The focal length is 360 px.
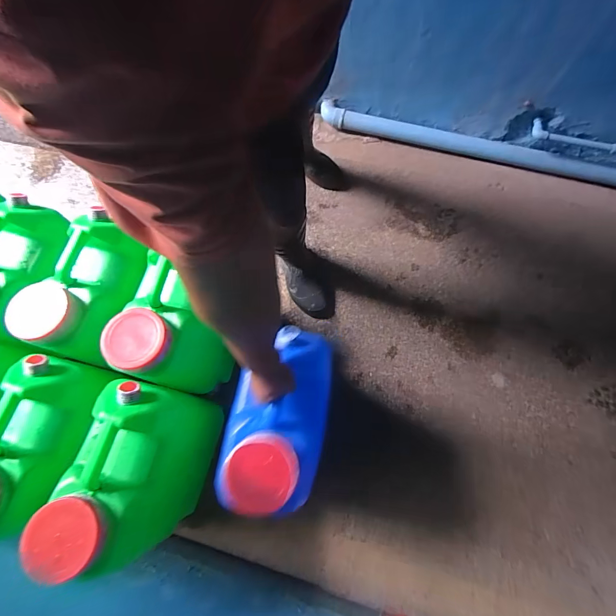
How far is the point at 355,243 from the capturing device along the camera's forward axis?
1223 millimetres

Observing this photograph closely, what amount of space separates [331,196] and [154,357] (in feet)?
2.848

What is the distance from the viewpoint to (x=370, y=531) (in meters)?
0.939

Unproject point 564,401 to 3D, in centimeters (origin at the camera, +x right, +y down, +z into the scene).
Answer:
(73.1, 26.7, 103.4)

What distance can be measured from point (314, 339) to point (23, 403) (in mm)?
591

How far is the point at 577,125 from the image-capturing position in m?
1.143

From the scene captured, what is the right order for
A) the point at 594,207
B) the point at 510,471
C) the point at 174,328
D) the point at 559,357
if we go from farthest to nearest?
1. the point at 594,207
2. the point at 559,357
3. the point at 510,471
4. the point at 174,328

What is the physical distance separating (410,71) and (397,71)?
0.043 metres

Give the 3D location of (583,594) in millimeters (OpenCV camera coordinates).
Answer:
(681, 710, 899)

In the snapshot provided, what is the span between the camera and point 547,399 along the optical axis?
3.409ft

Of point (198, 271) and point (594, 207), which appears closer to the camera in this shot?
point (198, 271)

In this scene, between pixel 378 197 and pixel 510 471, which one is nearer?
pixel 510 471

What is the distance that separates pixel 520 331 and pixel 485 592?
0.702 metres

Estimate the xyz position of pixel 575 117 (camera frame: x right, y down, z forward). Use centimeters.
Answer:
(82.6, -58.9, 112.1)

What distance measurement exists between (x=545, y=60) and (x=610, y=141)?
368mm

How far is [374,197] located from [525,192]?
532mm

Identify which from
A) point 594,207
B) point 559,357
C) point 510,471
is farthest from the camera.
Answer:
point 594,207

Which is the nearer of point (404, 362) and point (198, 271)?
point (198, 271)

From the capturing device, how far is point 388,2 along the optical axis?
2.969ft

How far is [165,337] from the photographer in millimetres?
697

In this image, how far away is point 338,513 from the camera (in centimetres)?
96.4

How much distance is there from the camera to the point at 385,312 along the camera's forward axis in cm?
113.8

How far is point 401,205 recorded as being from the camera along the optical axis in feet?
4.076
